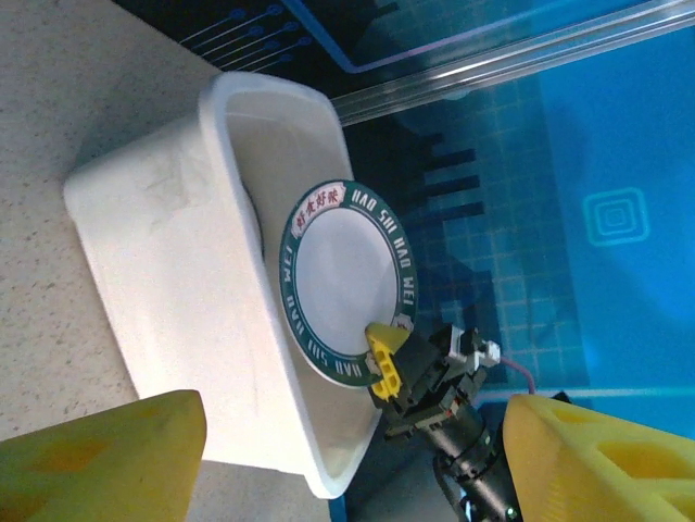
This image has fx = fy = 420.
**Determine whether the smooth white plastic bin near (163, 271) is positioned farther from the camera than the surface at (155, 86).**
No

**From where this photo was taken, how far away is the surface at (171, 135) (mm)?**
281 mm

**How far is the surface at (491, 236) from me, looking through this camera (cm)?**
65.1 cm

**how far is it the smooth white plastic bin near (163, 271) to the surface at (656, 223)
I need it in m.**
0.616 m

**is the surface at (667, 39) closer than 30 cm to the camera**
No

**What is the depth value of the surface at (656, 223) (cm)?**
56.9 cm

